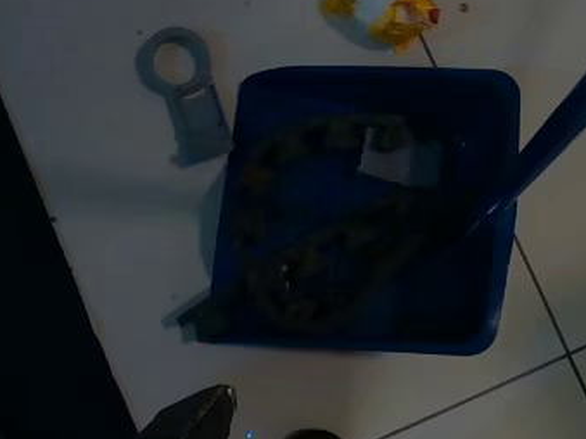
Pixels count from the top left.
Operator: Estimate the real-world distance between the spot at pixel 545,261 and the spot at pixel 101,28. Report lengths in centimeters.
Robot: They're about 51.0cm apart.
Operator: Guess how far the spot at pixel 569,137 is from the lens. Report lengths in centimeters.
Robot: Maybe 39.7cm.
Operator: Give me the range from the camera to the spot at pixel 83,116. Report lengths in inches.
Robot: Estimated at 28.9in.
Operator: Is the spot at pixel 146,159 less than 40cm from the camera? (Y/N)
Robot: N
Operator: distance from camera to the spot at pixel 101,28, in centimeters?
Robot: Somewhere near 75.2cm.
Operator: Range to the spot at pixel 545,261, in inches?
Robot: Around 26.7in.
